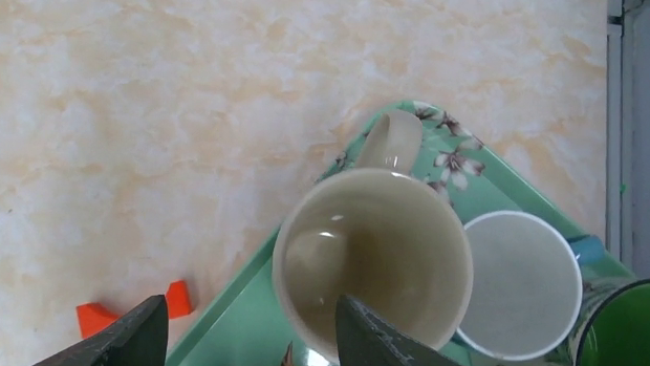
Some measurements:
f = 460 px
Scanning the photo from left to right, which object comes up first: the cream mug @ (347, 241) or the green mug @ (631, 353)?
=> the cream mug
Looking from the camera, on which side of the cream mug @ (347, 241) would you find the green mug @ (631, 353), right or left?
=> right
